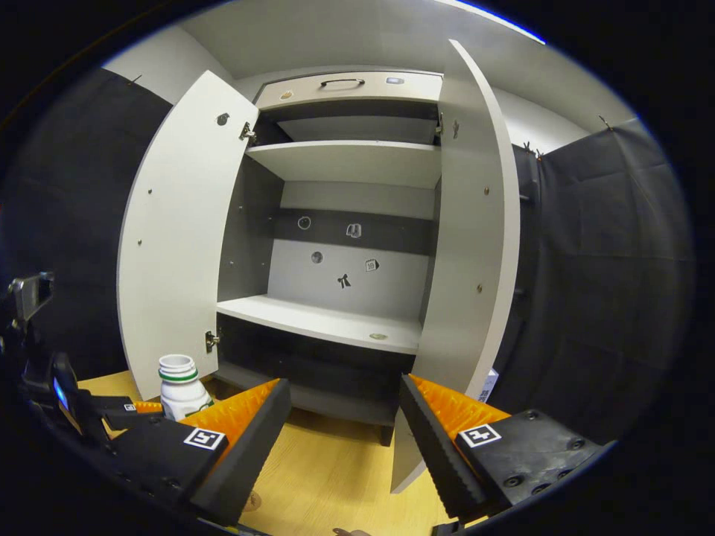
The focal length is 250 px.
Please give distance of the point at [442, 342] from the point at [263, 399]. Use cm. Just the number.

24.6

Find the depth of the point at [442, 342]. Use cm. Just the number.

28.6

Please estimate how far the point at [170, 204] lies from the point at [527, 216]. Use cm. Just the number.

140.3

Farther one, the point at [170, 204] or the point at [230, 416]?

point at [170, 204]

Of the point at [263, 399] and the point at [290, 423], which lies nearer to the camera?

point at [263, 399]

